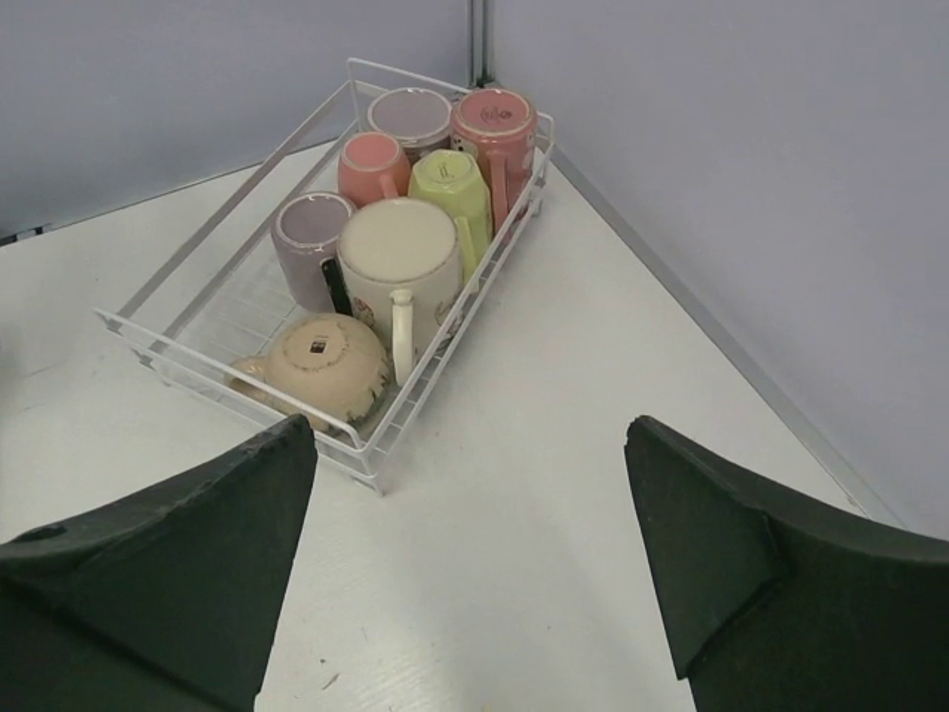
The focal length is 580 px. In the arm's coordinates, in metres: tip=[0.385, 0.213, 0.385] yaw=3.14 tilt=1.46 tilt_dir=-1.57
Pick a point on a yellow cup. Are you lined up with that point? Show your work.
Yellow cup: pixel (447, 177)
Spot straight below the gripper: (469, 634)
Gap right in the image ≈ -0.025 m
Gap up in the image ≈ 0.353 m
Image right, in the arm's axes = (cos(yaw), sin(yaw)) = (cos(3.14), sin(3.14)) = (-1.000, 0.002)
Image up, in the arm's axes = (-sin(yaw), cos(yaw)) = (-0.002, -1.000)
Move = gap right * image right + gap up * image up = -0.025 * (-1.000, 0.002) + 0.353 * (-0.002, -1.000) = (0.024, -0.353) m
Goal = tip + move = (0.385, 0.213) + (0.024, -0.353) = (0.409, -0.140) m
Distance to move = sqrt(0.024^2 + (-0.353)^2) = 0.354 m
Lined up (within 0.02 m)? 0.354 >= 0.02, so no
